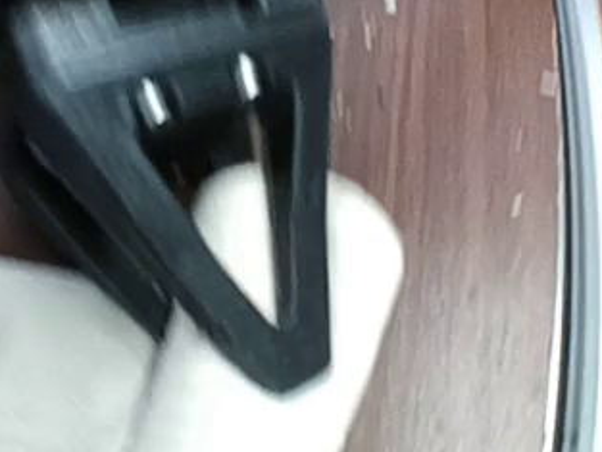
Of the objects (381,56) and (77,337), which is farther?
(381,56)

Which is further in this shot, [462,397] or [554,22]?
[554,22]

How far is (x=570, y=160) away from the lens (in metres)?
0.202

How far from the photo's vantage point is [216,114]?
0.427 ft

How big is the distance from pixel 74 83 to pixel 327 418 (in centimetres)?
8.5

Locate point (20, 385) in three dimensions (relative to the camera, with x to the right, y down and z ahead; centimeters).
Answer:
(-7.0, 4.1, 15.0)

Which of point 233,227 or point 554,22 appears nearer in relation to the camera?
point 233,227

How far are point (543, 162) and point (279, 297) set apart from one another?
111 mm

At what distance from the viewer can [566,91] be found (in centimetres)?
21.8

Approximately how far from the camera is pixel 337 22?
0.762 ft

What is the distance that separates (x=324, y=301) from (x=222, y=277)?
0.078 ft

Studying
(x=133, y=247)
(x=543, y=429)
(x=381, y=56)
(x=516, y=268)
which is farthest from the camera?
(x=381, y=56)

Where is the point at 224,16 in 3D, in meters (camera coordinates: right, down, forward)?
(-0.015, -0.043, 0.127)

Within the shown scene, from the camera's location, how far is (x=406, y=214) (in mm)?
188

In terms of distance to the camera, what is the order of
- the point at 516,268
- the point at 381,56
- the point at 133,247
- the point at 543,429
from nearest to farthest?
1. the point at 133,247
2. the point at 543,429
3. the point at 516,268
4. the point at 381,56

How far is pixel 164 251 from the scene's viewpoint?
0.122 m

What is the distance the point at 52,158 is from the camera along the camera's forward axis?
0.397 ft

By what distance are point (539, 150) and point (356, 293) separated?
3.79 inches

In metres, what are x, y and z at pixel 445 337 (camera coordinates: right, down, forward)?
(0.038, 0.029, 0.167)

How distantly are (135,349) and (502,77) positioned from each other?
0.507 feet

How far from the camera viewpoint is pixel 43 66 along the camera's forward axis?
10.8cm

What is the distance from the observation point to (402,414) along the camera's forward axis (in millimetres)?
156

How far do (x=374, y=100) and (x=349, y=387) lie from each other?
105 mm
